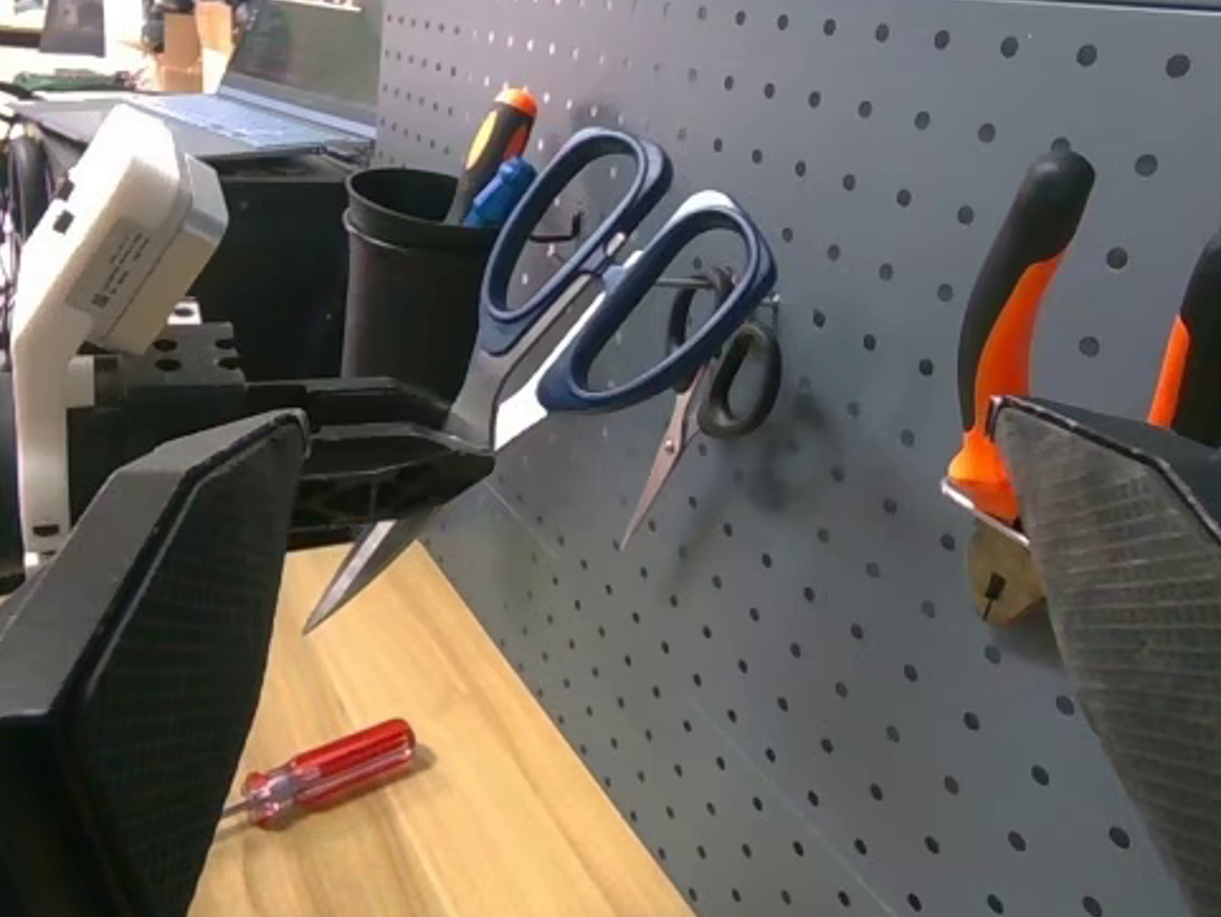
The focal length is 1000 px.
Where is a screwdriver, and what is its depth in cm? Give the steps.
Position in the image: (505, 132)
Opposite edges: (460, 222), (526, 91)
Apparent span = √((526 - 460)² + (222 - 91)²) = 147 px
True span ≈ 7.6 cm
Depth = focal length × true span / apparent span = 1000 × 7.6 / 147 = 51.7 cm
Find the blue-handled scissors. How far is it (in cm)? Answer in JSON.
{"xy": [510, 330], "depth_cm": 32.7}
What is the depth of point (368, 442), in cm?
26.2
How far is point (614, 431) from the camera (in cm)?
46.9
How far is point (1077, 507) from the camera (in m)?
0.090
